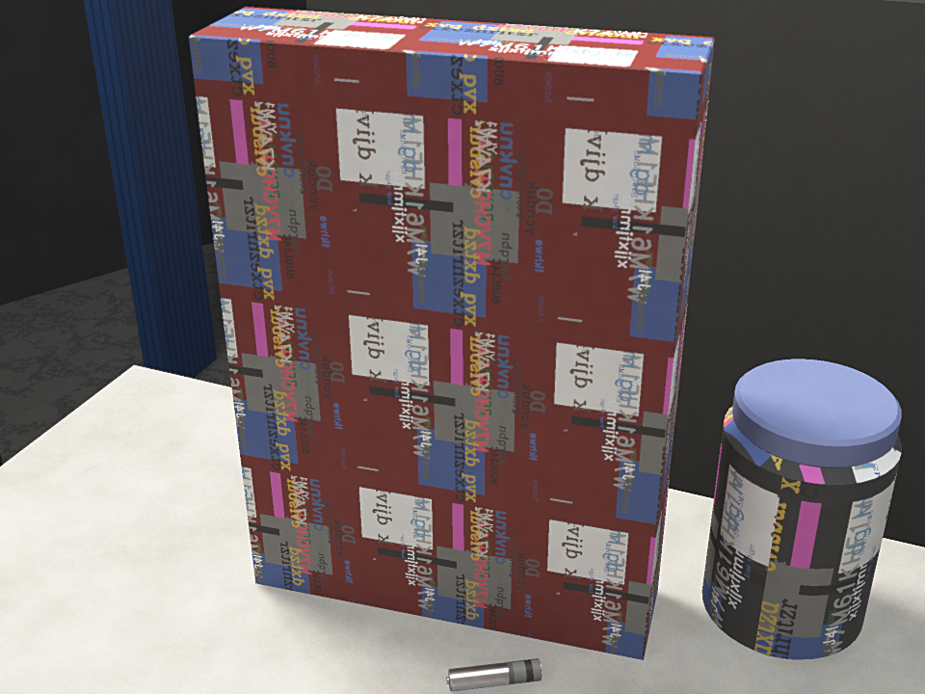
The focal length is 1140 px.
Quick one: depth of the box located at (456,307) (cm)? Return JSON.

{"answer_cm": 49.2}

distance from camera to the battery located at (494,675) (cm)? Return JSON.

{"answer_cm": 53.9}

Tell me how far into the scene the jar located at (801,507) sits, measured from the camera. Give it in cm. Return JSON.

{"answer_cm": 50.9}

